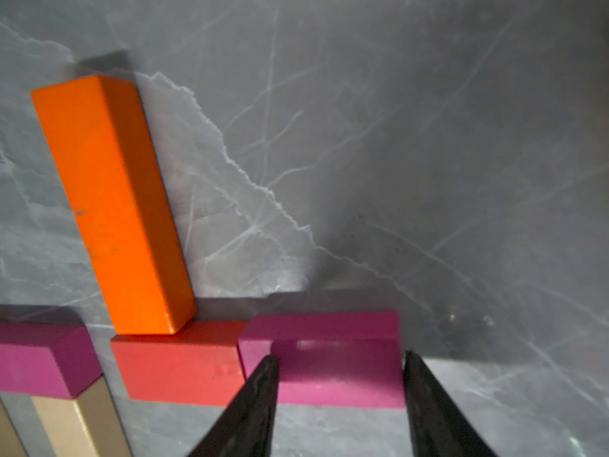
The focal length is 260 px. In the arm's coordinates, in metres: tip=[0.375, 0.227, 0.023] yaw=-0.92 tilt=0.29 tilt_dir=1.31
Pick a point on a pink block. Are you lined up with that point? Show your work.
Pink block: at (338, 353)
Going straight down, the gripper lands at: (331, 370)
Error right in the image ≈ 0.003 m
Error up in the image ≈ 0.009 m
Image right, in the arm's axes = (cos(yaw), sin(yaw)) = (cos(-0.92), sin(-0.92)) = (0.606, -0.796)
Image up, in the arm's axes = (-sin(yaw), cos(yaw)) = (0.796, 0.606)
Move = error right × image right + error up × image up = 0.003 × (0.606, -0.796) + 0.009 × (0.796, 0.606) = (0.009, 0.003) m
New position = tip + move = (0.375, 0.227) + (0.009, 0.003) = (0.384, 0.230) m
Length of the move = √(0.009² + 0.003²) = 0.009 m
Lined up (within 0.02 m)? 0.009 < 0.02, so yes
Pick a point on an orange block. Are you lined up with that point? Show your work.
Orange block: at (90, 110)
Going straight down, the gripper lands at: (331, 370)
Error right in the image ≈ -0.081 m
Error up in the image ≈ 0.085 m
Image right, in the arm's axes = (cos(yaw), sin(yaw)) = (cos(-0.92), sin(-0.92)) = (0.606, -0.796)
Image up, in the arm's axes = (-sin(yaw), cos(yaw)) = (0.796, 0.606)
Move = error right × image right + error up × image up = -0.081 × (0.606, -0.796) + 0.085 × (0.796, 0.606) = (0.019, 0.116) m
New position = tip + move = (0.375, 0.227) + (0.019, 0.116) = (0.394, 0.343) m
Length of the move = √(0.019² + 0.116²) = 0.118 m
Lined up (within 0.02 m)? 0.118 ≥ 0.02, so no
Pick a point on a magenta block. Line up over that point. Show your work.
Magenta block: at (37, 359)
Going straight down, the gripper lands at: (331, 370)
Error right in the image ≈ -0.141 m
Error up in the image ≈ -0.015 m, after correcting for the viewing angle (in raw pixels, the point is above the landing spot)
Image right, in the arm's axes = (cos(yaw), sin(yaw)) = (cos(-0.92), sin(-0.92)) = (0.606, -0.796)
Image up, in the arm's axes = (-sin(yaw), cos(yaw)) = (0.796, 0.606)
Move = error right × image right + error up × image up = -0.141 × (0.606, -0.796) + (-0.015) × (0.796, 0.606) = (-0.097, 0.103) m
New position = tip + move = (0.375, 0.227) + (-0.097, 0.103) = (0.278, 0.330) m
Length of the move = √((-0.097)² + 0.103²) = 0.141 m
Lined up already (within 0.02 m)? 0.141 ≥ 0.02, so no
